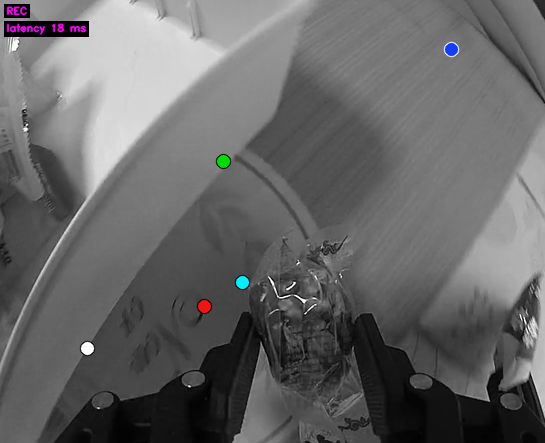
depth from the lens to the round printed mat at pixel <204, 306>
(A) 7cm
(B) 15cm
B
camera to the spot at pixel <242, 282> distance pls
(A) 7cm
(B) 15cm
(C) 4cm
B
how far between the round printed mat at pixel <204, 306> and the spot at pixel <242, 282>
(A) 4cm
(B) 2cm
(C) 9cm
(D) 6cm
B
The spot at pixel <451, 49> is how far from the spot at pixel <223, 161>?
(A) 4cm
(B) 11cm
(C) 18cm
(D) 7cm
C
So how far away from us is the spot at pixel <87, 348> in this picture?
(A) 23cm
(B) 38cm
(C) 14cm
C
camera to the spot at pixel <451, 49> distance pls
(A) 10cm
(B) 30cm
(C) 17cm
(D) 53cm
C
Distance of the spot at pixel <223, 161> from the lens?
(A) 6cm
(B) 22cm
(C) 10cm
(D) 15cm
D
